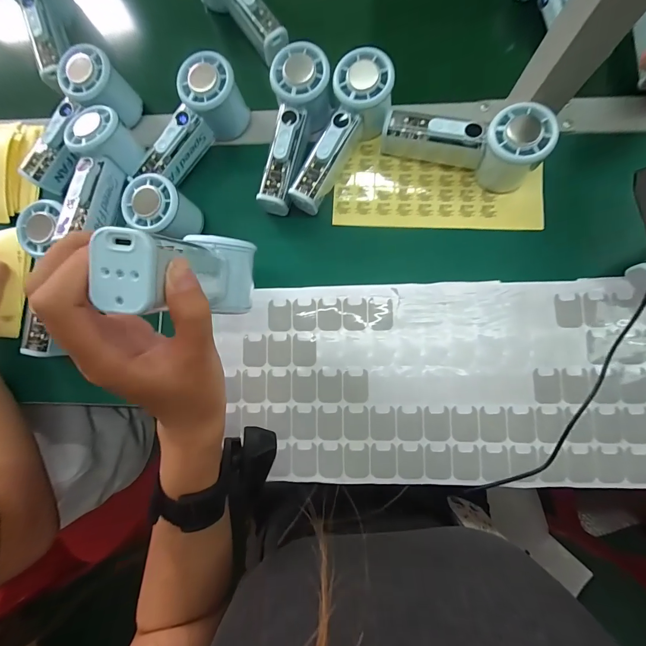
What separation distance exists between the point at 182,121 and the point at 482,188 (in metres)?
0.322

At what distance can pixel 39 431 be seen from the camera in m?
0.387

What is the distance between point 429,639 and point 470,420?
186mm

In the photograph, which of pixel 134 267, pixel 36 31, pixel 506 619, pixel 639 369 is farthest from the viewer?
pixel 36 31

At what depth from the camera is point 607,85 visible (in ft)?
1.166

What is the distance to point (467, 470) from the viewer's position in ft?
1.045

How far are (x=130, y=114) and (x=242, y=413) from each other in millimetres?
360

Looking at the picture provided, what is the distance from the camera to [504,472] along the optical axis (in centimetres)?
31.3

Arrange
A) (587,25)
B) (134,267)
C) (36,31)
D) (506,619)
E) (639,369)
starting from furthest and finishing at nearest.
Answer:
(36,31)
(639,369)
(587,25)
(506,619)
(134,267)

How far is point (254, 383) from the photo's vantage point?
0.341 m

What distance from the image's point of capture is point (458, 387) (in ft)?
1.070

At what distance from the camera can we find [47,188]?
36.1 centimetres

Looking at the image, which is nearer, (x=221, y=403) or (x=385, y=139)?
(x=221, y=403)

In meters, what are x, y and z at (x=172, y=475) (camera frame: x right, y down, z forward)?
(-0.107, 0.108, 0.230)

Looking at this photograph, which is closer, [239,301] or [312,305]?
[239,301]

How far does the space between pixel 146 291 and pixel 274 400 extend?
211 millimetres

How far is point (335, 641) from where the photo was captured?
0.590 ft

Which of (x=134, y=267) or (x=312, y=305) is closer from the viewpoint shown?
(x=134, y=267)

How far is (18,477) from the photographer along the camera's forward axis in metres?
0.310

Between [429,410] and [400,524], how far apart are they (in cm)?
14.8

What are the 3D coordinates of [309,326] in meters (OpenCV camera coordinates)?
(-0.014, 0.004, 0.342)

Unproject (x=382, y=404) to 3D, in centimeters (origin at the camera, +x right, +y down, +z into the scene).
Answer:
(6.0, 8.3, 33.0)

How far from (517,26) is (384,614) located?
23.49 inches
